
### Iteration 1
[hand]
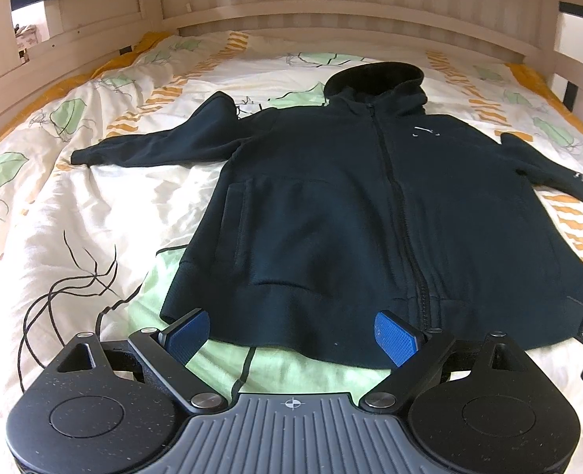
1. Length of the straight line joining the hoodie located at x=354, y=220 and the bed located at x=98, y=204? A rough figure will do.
13 inches
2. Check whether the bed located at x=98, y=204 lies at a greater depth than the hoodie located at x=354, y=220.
yes
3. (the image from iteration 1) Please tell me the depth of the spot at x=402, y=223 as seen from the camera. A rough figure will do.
11 inches
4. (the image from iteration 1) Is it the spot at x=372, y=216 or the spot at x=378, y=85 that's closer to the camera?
the spot at x=372, y=216

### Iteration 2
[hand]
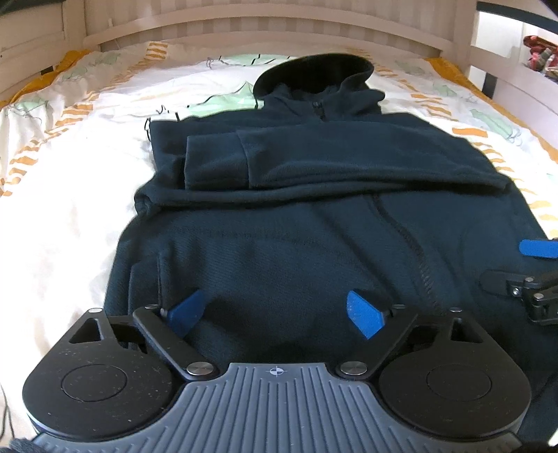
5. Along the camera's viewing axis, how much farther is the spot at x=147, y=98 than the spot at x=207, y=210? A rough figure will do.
10 inches
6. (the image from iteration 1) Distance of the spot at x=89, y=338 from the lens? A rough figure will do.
3 inches

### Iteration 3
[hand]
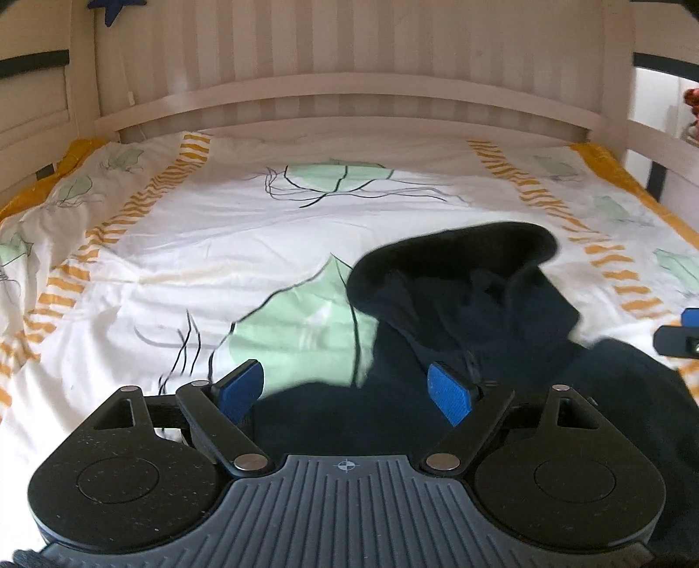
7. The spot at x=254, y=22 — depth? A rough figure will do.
27 inches
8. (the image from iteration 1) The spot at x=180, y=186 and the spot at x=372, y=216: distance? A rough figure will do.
9 inches

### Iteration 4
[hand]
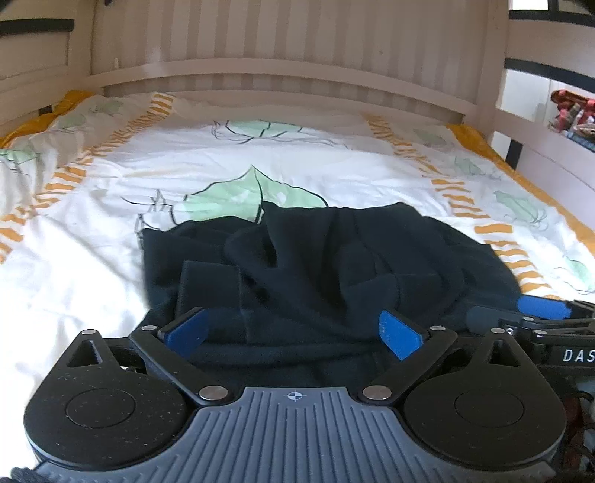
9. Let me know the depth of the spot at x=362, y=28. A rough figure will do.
33 inches
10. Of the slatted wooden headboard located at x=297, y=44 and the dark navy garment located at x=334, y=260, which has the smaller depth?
the dark navy garment
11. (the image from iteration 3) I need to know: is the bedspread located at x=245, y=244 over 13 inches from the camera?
yes
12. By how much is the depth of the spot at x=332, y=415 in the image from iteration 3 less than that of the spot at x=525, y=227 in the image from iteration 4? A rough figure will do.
7 inches
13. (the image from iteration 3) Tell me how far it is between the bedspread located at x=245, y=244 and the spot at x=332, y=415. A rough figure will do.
11 inches
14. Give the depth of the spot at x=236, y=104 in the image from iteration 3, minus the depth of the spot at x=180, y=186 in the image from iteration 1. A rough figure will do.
19 inches
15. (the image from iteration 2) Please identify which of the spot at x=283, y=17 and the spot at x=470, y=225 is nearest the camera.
the spot at x=470, y=225
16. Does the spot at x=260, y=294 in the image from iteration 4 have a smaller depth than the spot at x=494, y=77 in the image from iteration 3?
yes
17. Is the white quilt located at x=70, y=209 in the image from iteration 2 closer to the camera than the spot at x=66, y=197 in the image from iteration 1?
yes
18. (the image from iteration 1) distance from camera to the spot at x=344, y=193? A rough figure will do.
12 inches
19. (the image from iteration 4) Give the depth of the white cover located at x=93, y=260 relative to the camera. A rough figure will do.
10 inches
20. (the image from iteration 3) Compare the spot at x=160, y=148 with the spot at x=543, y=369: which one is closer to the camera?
the spot at x=543, y=369
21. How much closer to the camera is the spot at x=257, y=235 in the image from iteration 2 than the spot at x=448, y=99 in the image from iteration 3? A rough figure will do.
26 inches
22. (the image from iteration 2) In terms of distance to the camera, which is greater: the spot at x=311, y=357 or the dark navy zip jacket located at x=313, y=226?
the dark navy zip jacket located at x=313, y=226
